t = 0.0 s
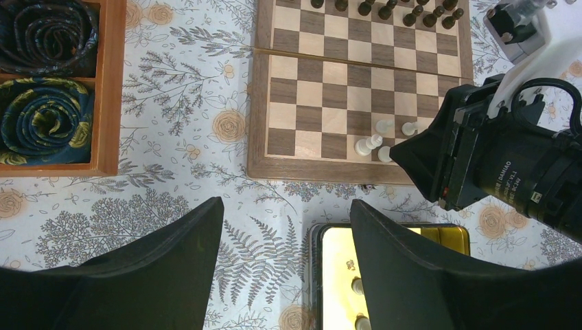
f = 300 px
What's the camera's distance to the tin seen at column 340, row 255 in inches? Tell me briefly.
Close to 13.7 in.
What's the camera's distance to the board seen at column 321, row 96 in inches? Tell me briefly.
Its depth is about 13.7 in.
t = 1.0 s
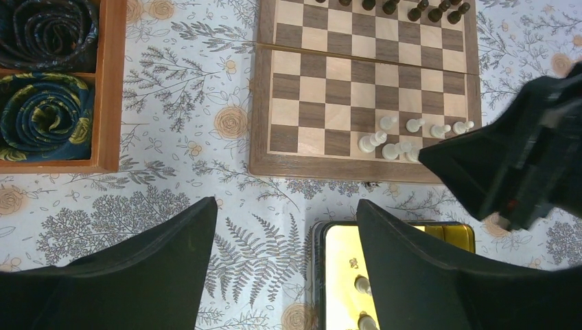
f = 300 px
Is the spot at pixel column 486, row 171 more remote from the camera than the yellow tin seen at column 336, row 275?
nope
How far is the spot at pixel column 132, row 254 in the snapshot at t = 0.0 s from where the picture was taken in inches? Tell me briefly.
Approximately 3.1 in.
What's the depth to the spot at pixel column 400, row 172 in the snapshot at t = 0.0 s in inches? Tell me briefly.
It's roughly 13.9 in from the lens.
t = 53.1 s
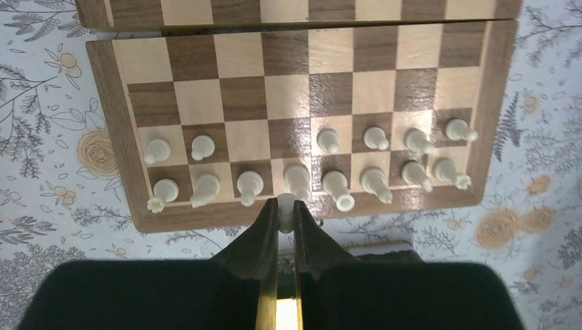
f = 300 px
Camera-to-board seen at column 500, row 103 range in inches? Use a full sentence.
The camera is 8.7 in from the board seen at column 500, row 103.
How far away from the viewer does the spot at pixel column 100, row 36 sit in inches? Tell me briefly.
That's 8.2 in.
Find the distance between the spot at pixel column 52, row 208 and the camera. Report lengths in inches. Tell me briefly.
9.8 in from the camera.
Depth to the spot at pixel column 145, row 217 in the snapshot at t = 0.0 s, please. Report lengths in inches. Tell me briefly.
12.6 in.
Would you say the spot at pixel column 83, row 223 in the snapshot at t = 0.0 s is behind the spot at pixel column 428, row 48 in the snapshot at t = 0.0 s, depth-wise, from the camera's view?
nope
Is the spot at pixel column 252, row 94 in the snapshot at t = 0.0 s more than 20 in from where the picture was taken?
nope
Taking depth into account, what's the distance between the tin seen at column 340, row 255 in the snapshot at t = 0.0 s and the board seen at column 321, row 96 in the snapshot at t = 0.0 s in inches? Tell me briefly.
About 7.4 in.
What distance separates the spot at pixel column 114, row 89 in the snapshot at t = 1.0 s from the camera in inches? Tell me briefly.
Approximately 12.1 in.
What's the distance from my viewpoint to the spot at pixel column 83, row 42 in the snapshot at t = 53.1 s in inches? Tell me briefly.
About 8.2 in.
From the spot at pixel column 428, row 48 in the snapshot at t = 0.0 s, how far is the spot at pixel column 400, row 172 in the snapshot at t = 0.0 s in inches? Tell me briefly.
I'd say 6.8 in.
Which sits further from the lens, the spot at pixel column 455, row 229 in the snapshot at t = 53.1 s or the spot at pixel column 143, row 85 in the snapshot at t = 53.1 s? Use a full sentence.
The spot at pixel column 455, row 229 in the snapshot at t = 53.1 s is further away.
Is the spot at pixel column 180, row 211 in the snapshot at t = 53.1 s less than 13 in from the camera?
yep
